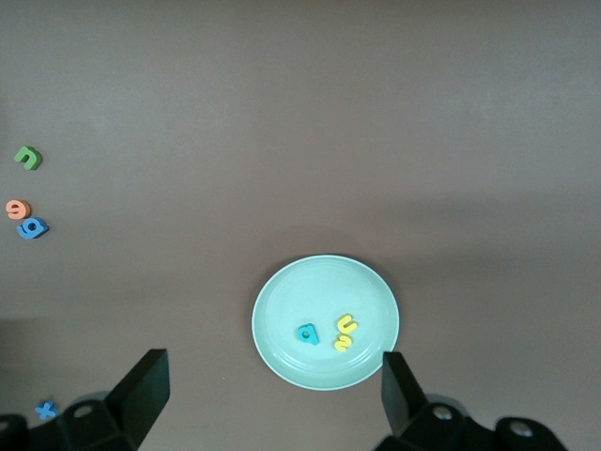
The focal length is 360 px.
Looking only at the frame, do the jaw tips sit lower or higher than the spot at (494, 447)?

higher

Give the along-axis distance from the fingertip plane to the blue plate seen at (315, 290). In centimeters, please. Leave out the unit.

33.0

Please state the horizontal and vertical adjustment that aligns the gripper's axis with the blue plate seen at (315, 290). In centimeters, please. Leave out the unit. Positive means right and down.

3.2, 6.6

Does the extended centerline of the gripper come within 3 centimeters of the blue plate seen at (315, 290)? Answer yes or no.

no

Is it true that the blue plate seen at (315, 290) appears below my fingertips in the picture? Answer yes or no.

no

